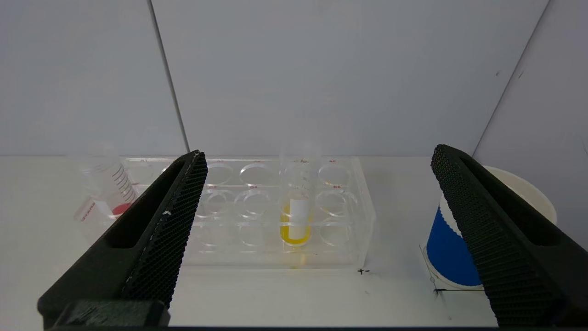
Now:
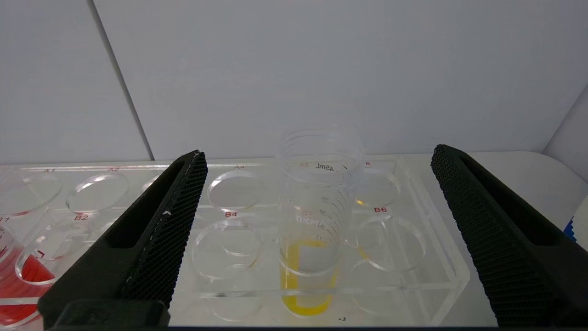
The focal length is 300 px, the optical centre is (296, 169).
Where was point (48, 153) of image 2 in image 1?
[117, 147]
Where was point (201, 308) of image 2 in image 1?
[232, 244]
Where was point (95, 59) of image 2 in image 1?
[160, 86]
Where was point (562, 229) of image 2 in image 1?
hidden
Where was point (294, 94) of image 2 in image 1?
[292, 112]
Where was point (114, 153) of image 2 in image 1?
[163, 149]
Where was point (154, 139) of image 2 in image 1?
[193, 140]
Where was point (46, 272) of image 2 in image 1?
hidden
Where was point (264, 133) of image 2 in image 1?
[270, 138]
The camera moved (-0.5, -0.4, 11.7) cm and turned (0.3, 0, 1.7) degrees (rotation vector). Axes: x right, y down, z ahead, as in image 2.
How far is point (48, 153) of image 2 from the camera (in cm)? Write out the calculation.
Match in image 1: (117, 147)
Lens distortion: small
Without the rotation = (117, 147) rotated by (-0.3, 0, -1.7) degrees = (117, 154)
Shift in x = 117 - 48 = 69 px
Pixels from centre = 117 - 296 = -179 px
Depth = (focal length × move right - pixels from centre × move ahead) / shift = (300 × (-0.5) - (-179) × 11.7) / 69 = (-150 - (-2094.3)) / 69 = 1944.3 / 69 = 28.2 cm
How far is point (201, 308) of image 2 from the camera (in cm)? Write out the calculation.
Match in image 1: (232, 244)
Lens distortion: small
Without the rotation = (232, 244) rotated by (-0.3, 0, -1.7) degrees = (234, 248)
Shift in y = 248 - 308 = -60 px
Pixels from centre = 248 - 169 = 79 px
Depth = (focal length × move down - pixels from centre × move ahead) / shift = (300 × (-0.4) - 79 × 11.7) / (-60) = (-120 - 924.3) / (-60) = -1044.3 / (-60) = 17.4 cm
